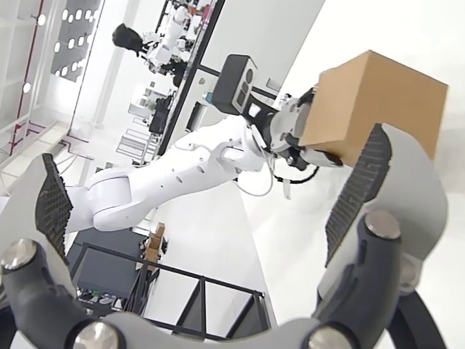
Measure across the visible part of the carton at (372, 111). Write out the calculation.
Physical span ≈ 11.2 cm
Edges: (315, 95), (439, 131)
Span in pixels = sqrt((439 - 315)^2 + (131 - 95)^2) = 129 px
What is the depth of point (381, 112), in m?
0.243
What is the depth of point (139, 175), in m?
0.624
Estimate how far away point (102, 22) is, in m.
6.032
